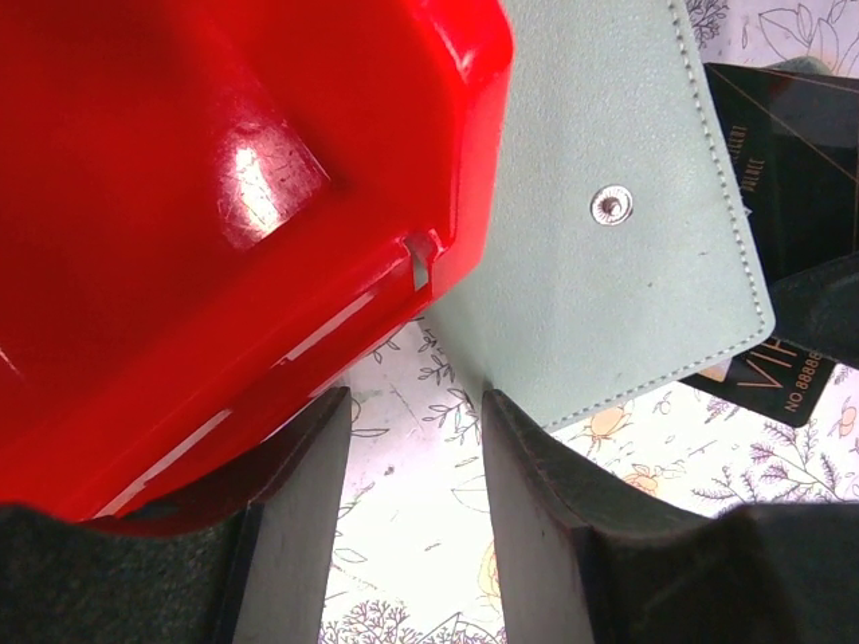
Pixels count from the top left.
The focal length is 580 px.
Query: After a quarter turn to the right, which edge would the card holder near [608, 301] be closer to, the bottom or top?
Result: bottom
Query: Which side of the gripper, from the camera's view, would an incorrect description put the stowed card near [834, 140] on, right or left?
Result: left
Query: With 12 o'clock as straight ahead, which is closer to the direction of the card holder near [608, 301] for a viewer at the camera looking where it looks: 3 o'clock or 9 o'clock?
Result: 3 o'clock
